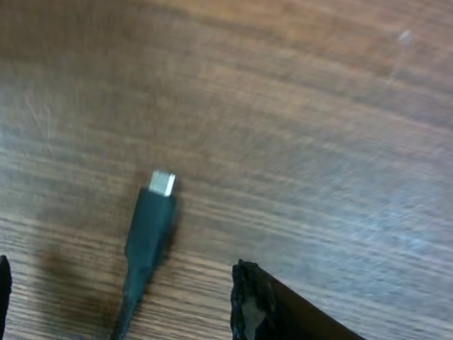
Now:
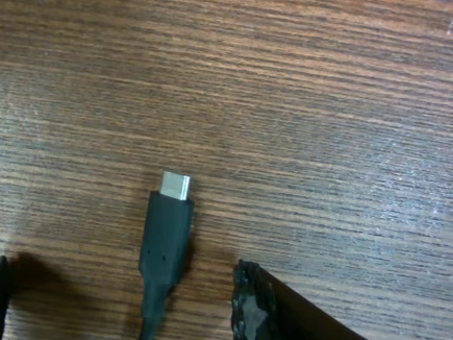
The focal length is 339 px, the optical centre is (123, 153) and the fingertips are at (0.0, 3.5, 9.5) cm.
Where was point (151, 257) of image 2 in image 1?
[136, 244]
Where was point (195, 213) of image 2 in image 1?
[176, 210]
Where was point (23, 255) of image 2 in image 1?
[24, 234]
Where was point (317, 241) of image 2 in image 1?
[275, 242]
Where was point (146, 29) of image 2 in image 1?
[148, 52]
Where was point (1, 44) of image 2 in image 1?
[25, 51]
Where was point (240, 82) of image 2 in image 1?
[223, 103]
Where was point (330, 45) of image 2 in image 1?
[298, 80]
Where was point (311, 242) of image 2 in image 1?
[271, 243]
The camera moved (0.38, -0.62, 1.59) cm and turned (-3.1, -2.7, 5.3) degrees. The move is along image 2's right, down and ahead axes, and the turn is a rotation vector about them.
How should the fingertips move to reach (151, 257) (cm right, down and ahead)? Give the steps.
Same point in image 1: (136, 244)
Lens distortion: small
Corrected for the turn = (136, 244) rotated by (3.1, 2.7, -5.3) degrees = (159, 223)
Shift in y = 223 - 257 = -34 px
Pixels from centre = 223 - 153 = 70 px
Depth = (focal length × move down - pixels from centre × move ahead) / shift = (339 × (-0.62) - 70 × 1.59) / (-34) = (-210.18 - 111.3) / (-34) = -321.48 / (-34) = 9.5 cm
Right of the camera = (x - centre x) × depth / focal length = (151 - 123) × 9.5 / 339 = 0.8 cm
Down from the camera = (y - centre y) × depth / focal length = (257 - 153) × 9.5 / 339 = 2.9 cm
Offset = (right, down, depth) - fingertips = (0.8, 2.9, 9.5) - (0.0, 3.5, 9.5) = (0.8, -0.6, 0.0) cm
Would the fingertips close on that exact spot? yes
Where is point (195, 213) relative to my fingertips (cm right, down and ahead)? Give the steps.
Same point in image 1: (176, 210)
Lens distortion: small
Corrected for the turn = (176, 210) rotated by (3.1, 2.7, -5.3) degrees = (196, 186)
Shift in y = 186 - 213 = -27 px
Pixels from centre = 186 - 153 = 33 px
Depth = (focal length × move down - pixels from centre × move ahead) / shift = (339 × (-0.62) - 33 × 1.59) / (-27) = (-210.18 - 52.47) / (-27) = -262.65 / (-27) = 9.7 cm
Right of the camera = (x - centre x) × depth / focal length = (195 - 123) × 9.7 / 339 = 2.1 cm
Down from the camera = (y - centre y) × depth / focal length = (213 - 153) × 9.7 / 339 = 1.7 cm
Offset = (right, down, depth) - fingertips = (2.1, 1.7, 9.7) - (0.0, 3.5, 9.5) = (2.1, -1.8, 0.2) cm
Would the fingertips close on that exact spot? maybe
